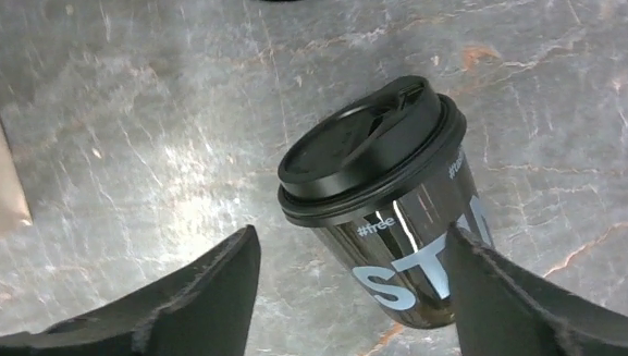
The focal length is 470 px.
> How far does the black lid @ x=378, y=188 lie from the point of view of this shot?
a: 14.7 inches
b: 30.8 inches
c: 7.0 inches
c
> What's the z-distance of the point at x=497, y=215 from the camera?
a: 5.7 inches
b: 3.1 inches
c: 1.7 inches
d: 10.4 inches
d
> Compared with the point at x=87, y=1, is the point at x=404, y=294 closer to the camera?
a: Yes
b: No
a
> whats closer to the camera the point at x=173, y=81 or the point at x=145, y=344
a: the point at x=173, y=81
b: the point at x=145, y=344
b
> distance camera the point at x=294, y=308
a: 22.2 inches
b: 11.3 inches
b
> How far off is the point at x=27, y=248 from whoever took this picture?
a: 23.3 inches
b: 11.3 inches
b
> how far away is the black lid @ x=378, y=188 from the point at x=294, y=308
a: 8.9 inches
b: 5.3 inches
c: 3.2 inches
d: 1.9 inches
b
